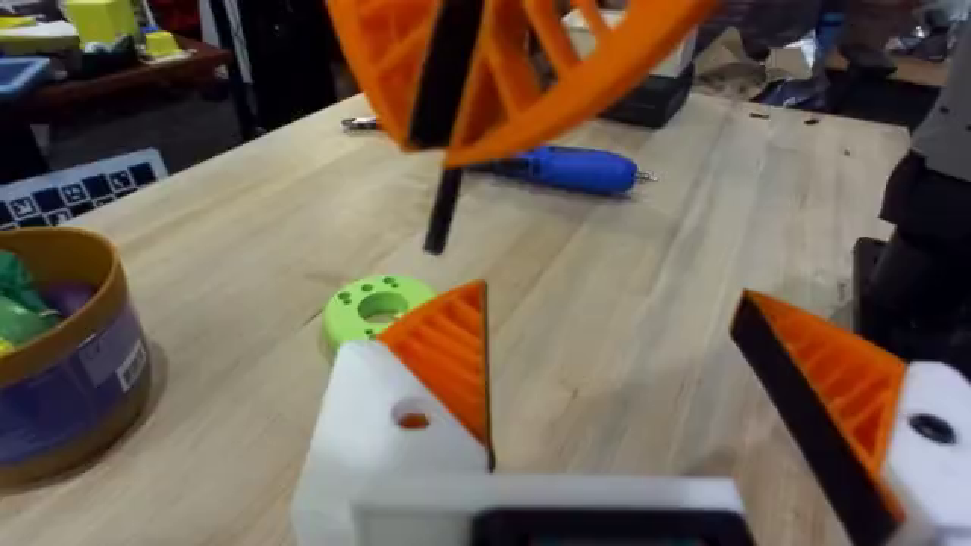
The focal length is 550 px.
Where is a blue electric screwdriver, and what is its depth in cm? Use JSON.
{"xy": [578, 169], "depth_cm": 59.6}
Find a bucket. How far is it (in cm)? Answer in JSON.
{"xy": [76, 378], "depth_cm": 29.9}
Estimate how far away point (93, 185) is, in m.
1.37
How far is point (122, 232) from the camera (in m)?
0.54
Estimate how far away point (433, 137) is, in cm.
10.0
